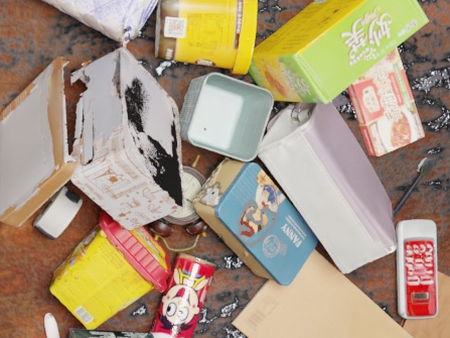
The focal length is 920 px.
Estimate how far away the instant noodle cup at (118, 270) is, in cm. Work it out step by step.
Edges: (70, 312), (151, 233)
Physical size ≈ 13.9 cm
Size in pixels = √((151 - 70)² + (312 - 233)²) = 113 px
Distance = focal length × physical size / size in pixels = 920 × 13.9 / 113 = 113.2 cm
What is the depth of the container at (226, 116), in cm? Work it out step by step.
Edges: (183, 100), (265, 129)
Physical size ≈ 10.8 cm
Size in pixels = √((265 - 183)² + (129 - 100)²) = 87 px
Distance = focal length × physical size / size in pixels = 920 × 10.8 / 87 = 114.2 cm
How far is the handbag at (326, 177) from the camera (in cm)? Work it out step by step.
Edges: (281, 109), (386, 255)
Physical size ≈ 22.9 cm
Size in pixels = √((386 - 281)² + (255 - 109)²) = 180 px
Distance = focal length × physical size / size in pixels = 920 × 22.9 / 180 = 117.0 cm
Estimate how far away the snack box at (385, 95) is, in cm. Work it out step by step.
Edges: (372, 66), (399, 149)
Physical size ≈ 11.6 cm
Size in pixels = √((399 - 372)² + (149 - 66)²) = 87 px
Distance = focal length × physical size / size in pixels = 920 × 11.6 / 87 = 122.7 cm
